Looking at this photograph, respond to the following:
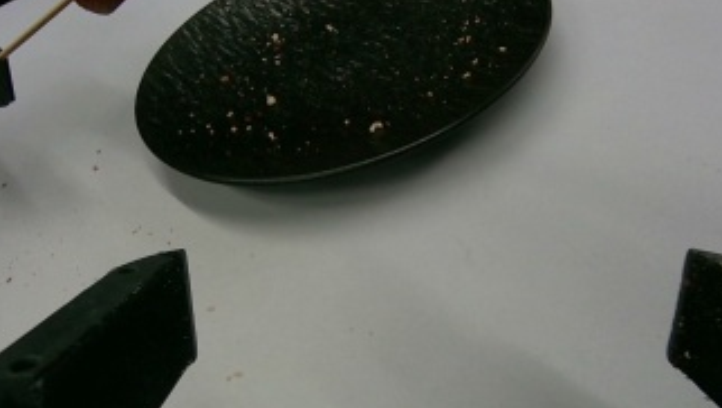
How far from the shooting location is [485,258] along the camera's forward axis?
0.538ft

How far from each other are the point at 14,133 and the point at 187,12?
13.7cm

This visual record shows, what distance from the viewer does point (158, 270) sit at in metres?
0.080

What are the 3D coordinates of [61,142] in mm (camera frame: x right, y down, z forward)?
(-168, -35, 283)

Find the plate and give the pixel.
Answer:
(348, 57)

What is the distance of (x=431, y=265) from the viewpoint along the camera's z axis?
16.8 cm

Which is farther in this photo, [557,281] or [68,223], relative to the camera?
[68,223]

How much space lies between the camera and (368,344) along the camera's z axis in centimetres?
15.5

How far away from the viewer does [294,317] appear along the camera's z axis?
168 mm

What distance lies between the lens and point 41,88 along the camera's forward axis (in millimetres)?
334

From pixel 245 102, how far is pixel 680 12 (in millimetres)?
210

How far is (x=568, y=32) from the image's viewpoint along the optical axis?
0.234 meters

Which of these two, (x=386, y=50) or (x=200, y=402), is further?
(x=386, y=50)

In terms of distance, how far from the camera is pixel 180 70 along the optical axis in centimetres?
26.6

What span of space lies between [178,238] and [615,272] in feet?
0.551

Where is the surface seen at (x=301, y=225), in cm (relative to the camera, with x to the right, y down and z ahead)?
(-2.3, 0.9, 19.6)

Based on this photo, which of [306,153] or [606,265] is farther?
[306,153]

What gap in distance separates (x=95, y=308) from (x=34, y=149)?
0.870 feet
